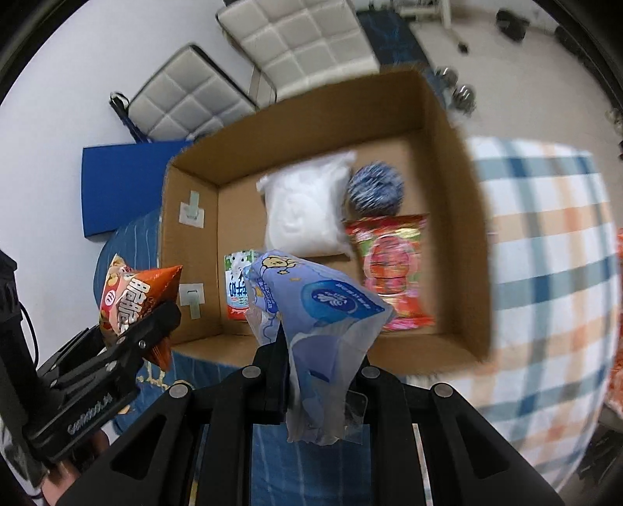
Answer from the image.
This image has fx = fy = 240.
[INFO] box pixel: (448, 129)
